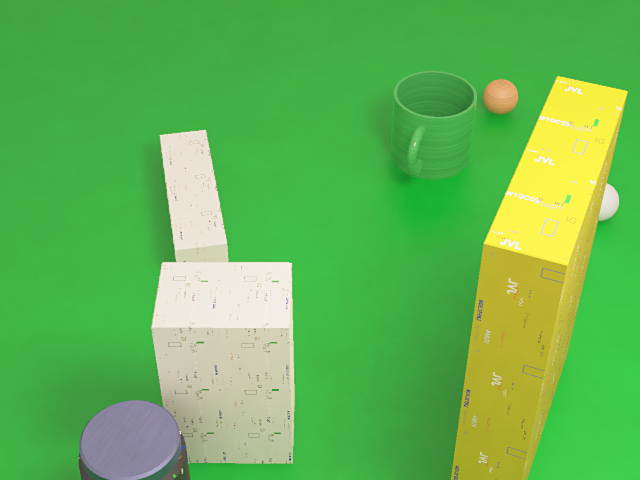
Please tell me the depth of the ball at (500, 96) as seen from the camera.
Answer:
1.224m
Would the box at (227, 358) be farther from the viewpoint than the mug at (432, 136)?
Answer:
no
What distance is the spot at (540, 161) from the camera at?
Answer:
0.723m
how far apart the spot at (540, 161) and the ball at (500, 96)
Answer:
0.516m
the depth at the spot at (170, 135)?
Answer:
1.161m
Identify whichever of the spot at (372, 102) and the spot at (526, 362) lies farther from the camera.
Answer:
the spot at (372, 102)
